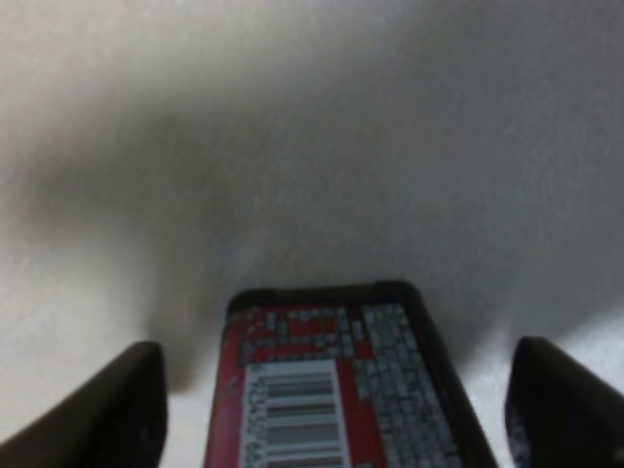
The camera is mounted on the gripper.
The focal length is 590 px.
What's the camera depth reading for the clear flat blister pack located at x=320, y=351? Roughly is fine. I'd need a view that shows the clear flat blister pack, and this one doesn't.
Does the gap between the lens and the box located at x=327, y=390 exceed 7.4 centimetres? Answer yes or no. yes
